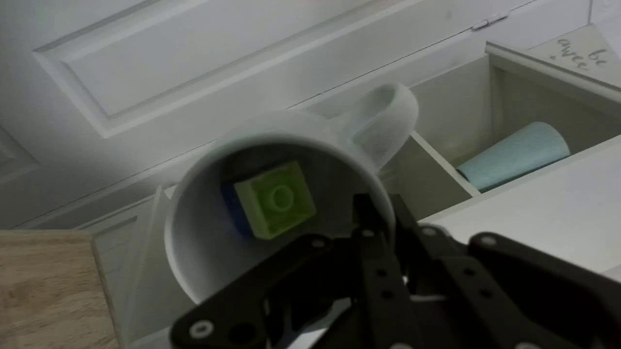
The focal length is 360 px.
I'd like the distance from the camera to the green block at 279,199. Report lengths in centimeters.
around 20.0 cm
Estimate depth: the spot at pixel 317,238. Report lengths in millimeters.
around 120 mm
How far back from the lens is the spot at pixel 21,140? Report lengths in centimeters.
around 79.0 cm
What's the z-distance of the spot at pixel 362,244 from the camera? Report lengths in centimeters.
around 12.0 cm
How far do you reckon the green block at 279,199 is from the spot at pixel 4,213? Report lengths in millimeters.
around 1006 mm
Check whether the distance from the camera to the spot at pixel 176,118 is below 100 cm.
yes
